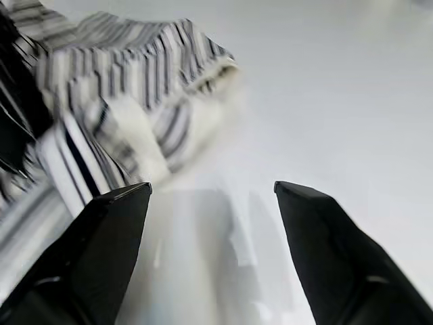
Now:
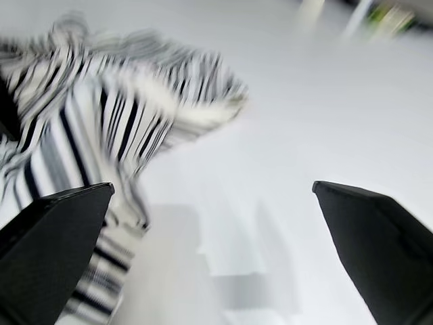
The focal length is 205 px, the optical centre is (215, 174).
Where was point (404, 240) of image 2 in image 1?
on the gripper
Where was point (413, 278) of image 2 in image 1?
on the gripper
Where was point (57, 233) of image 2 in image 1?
on the gripper
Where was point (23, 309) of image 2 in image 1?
on the gripper
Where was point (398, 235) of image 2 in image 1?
on the gripper
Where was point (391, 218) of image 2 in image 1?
on the gripper
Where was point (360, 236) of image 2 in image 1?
on the gripper
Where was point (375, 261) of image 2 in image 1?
on the gripper
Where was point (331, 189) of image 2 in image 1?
on the gripper
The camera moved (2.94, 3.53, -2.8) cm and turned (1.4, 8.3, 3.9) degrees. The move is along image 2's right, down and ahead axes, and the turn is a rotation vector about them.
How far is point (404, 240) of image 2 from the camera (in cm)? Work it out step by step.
Match in image 1: it moves with the camera, so can't triangulate
Depth by eye ≈ 5.4 cm
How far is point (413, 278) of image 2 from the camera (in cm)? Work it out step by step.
Match in image 1: it moves with the camera, so can't triangulate
Depth by eye ≈ 5.1 cm
